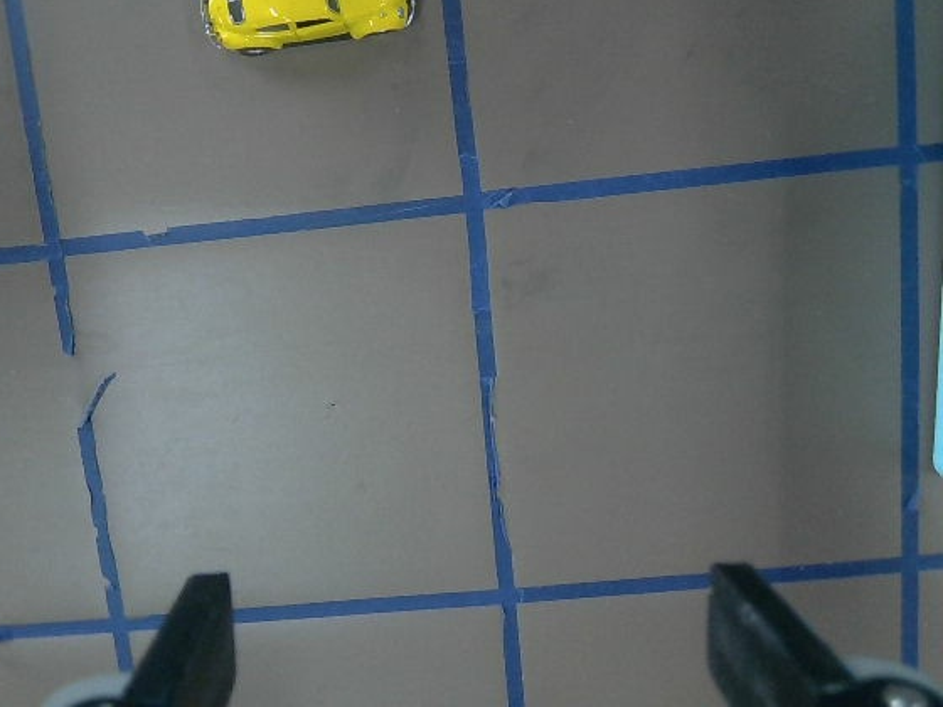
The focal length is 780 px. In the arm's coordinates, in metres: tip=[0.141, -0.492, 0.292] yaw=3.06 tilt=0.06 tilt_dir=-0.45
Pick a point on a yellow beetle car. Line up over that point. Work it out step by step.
Yellow beetle car: pixel (275, 0)
Where the gripper would land: (457, 355)
Offset right in the image ≈ -0.089 m
Offset up in the image ≈ 0.190 m
Image right, in the arm's axes = (cos(yaw), sin(yaw)) = (cos(3.06), sin(3.06)) = (-0.997, 0.082)
Image up, in the arm's axes = (-sin(yaw), cos(yaw)) = (-0.082, -0.997)
Move = offset right × image right + offset up × image up = -0.089 × (-0.997, 0.082) + 0.190 × (-0.082, -0.997) = (0.073, -0.197) m
Goal = tip + move = (0.141, -0.492) + (0.073, -0.197) = (0.214, -0.689) m
Length of the move = √(0.073² + (-0.197)²) = 0.210 m
Lined up before the move (within 0.02 m)? 0.210 ≥ 0.02, so no
